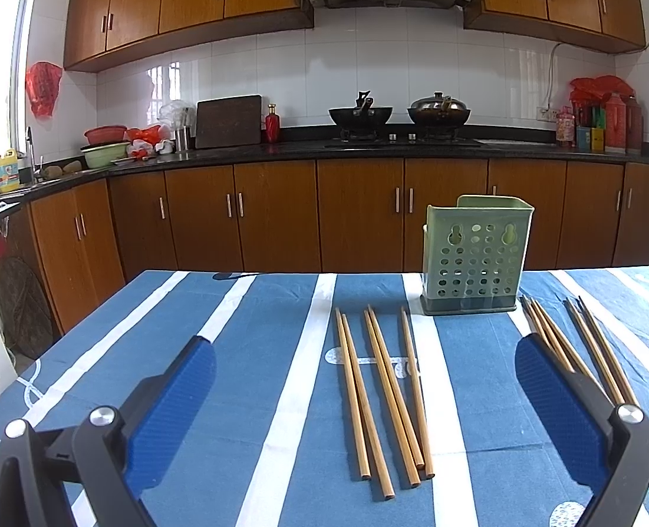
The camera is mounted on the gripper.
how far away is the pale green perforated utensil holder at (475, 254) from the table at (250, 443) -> 0.32 m
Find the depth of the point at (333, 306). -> 0.49 m
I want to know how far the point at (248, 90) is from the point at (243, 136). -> 0.29 m
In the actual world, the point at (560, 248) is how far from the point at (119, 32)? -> 2.69 m
